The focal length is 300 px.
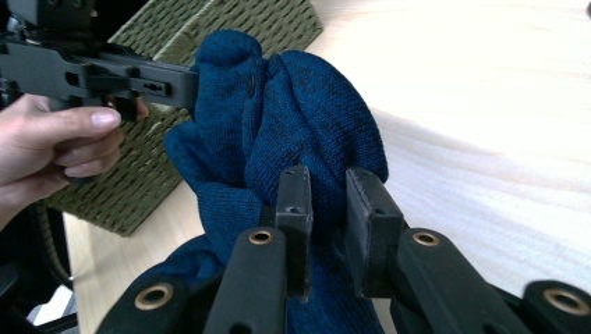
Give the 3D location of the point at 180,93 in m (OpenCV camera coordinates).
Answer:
(-0.074, -0.047, 0.195)

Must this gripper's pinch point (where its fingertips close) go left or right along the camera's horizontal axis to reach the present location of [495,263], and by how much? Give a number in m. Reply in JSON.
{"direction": "right", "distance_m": 0.109}

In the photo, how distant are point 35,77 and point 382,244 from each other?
0.741 ft

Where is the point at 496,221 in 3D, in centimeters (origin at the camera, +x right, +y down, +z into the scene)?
(12.6, 3.5, 18.8)

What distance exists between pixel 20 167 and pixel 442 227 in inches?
11.56

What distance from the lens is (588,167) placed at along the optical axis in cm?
18.0

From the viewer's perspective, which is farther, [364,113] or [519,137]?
[519,137]

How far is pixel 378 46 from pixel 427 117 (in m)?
0.126

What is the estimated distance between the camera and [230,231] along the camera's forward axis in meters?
0.140

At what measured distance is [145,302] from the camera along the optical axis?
55 millimetres

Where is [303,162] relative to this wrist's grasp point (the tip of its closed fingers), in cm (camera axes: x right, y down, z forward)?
(-0.6, -0.8, 0.6)

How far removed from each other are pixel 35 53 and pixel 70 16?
52mm

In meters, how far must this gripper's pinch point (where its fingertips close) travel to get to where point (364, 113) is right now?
0.043

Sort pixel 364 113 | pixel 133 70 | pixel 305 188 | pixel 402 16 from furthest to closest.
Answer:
pixel 402 16 > pixel 133 70 > pixel 364 113 > pixel 305 188

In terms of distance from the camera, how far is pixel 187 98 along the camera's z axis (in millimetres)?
196

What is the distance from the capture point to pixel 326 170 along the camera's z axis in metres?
0.114

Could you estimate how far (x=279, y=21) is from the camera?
0.375 m

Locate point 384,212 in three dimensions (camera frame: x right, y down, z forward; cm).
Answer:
(2.2, 1.1, 7.6)

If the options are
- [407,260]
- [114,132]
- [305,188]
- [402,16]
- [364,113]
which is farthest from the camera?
[402,16]

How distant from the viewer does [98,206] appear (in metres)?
0.338

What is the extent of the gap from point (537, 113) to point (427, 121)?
7.3cm

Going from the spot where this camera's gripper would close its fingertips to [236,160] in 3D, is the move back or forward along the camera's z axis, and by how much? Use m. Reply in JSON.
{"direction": "forward", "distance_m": 0.057}

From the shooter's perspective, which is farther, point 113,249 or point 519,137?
point 113,249

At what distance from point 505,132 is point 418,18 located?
0.180 metres

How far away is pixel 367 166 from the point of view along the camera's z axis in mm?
128

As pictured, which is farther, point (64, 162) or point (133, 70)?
point (64, 162)

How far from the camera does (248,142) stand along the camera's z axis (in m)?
0.151
